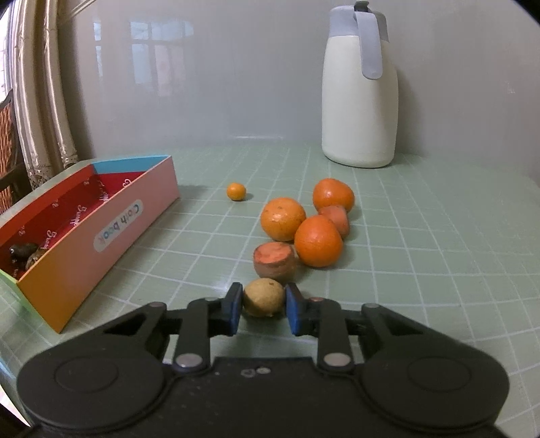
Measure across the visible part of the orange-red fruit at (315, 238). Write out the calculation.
True span: about 3.9 cm
Opposite edges: (307, 218), (327, 266)
Span in the image = sqrt((327 - 307)^2 + (266 - 218)^2) = 52 px
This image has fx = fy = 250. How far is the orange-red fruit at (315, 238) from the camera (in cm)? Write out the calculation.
Depth = focal length * true span / span in the image = 250 * 3.9 / 52 = 18.8 cm
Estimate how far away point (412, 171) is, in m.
0.359
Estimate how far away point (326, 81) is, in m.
0.336
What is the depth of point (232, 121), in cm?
51.0
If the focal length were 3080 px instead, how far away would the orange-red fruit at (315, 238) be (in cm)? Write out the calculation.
Depth = focal length * true span / span in the image = 3080 * 3.9 / 52 = 231.0 cm
